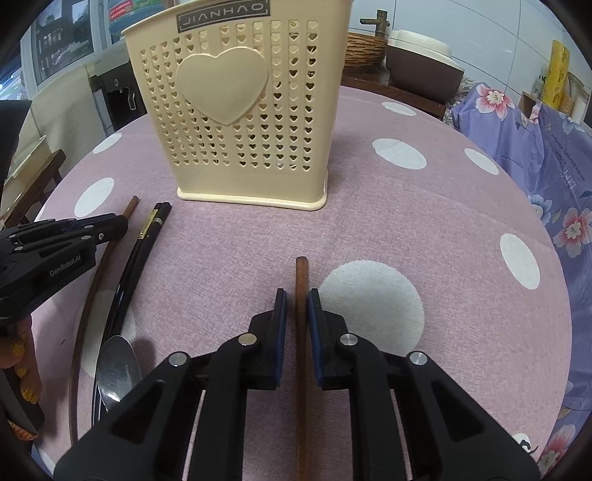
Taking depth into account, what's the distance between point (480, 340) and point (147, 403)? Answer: 18 cm.
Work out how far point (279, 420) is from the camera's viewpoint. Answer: 9 cm.
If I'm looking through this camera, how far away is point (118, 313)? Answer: 11 cm.
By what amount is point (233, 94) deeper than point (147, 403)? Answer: 6 cm.
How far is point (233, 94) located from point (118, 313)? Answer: 16 cm.
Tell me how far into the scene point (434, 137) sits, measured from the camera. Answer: 29 cm.
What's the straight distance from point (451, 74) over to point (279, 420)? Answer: 72 cm.
